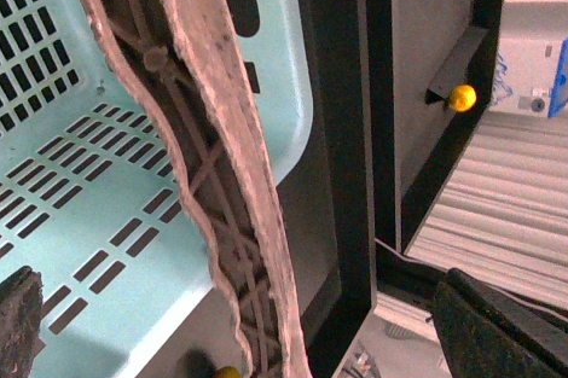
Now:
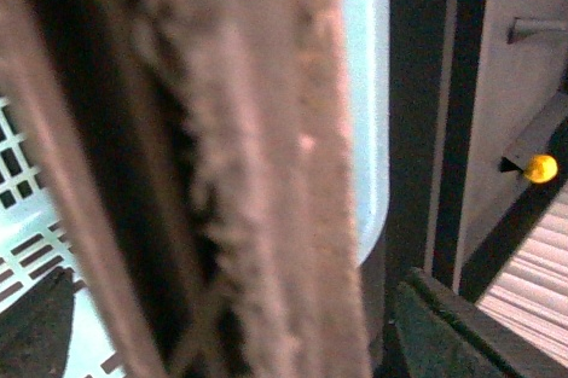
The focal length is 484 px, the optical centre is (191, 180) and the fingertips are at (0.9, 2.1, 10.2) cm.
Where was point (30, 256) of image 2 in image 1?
out of view
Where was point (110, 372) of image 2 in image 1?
[82, 280]
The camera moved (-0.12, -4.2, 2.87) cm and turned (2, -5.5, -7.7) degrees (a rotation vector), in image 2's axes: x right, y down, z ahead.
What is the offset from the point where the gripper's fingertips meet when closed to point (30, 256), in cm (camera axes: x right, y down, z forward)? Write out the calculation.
Same point in image 1: out of view, so can't triangulate
Estimated depth ≈ 34.0 cm
Right of the camera = (x - centre x) · depth / focal length = (30 - 191) · 34.0 / 484 = -11.3 cm
Down from the camera = (y - centre y) · depth / focal length = (256 - 180) · 34.0 / 484 = 5.3 cm
From the fingertips = (right, down, depth) - fingertips = (-11.3, 5.3, 34.0) - (0.9, 2.1, 10.2) = (-12.2, 3.2, 23.8) cm
Is that point where the fingertips would close? no
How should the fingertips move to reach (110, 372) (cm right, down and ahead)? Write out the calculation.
Same point in image 1: (82, 280)
Lens distortion: small
Corrected for the turn = (82, 280) rotated by (-2, 5.5, 7.7) degrees = (116, 283)
Disparity in y = 283 - 372 = -89 px
Pixels from centre = 283 - 180 = 103 px
Depth = (focal length · move down - pixels from centre · move ahead) / disparity = (484 · (-4.2) - 103 · 2.87) / (-89) = (-2032.8 - 295.61) / (-89) = -2328.41 / (-89) = 26.2 cm
Right of the camera = (x - centre x) · depth / focal length = (110 - 191) · 26.2 / 484 = -4.4 cm
Down from the camera = (y - centre y) · depth / focal length = (372 - 180) · 26.2 / 484 = 10.4 cm
From the fingertips = (right, down, depth) - fingertips = (-4.4, 10.4, 26.2) - (0.9, 2.1, 10.2) = (-5.3, 8.3, 16.0) cm
Is that point where the fingertips would close? no
